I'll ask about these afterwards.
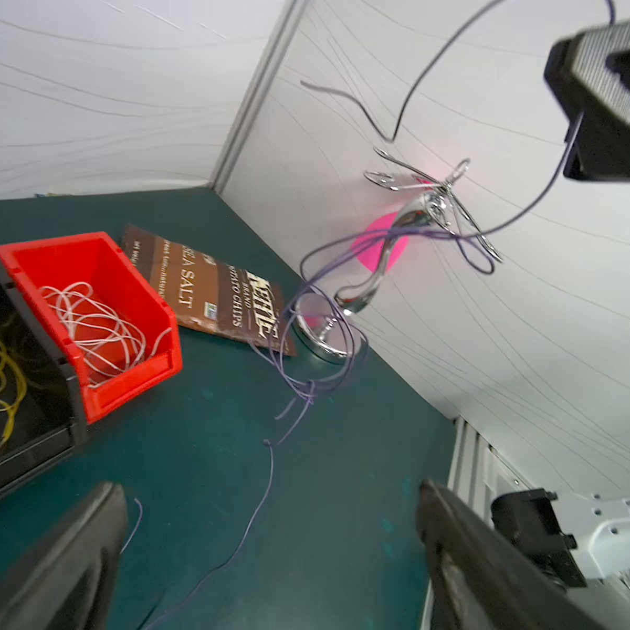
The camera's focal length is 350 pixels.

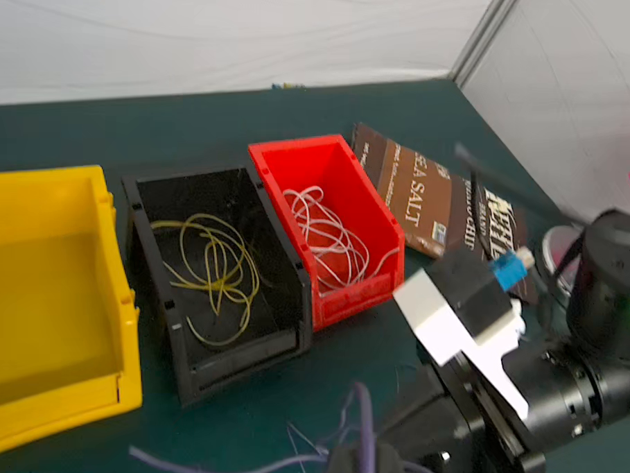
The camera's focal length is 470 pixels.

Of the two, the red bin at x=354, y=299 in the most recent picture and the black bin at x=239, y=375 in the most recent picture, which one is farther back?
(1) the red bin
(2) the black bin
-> (1) the red bin
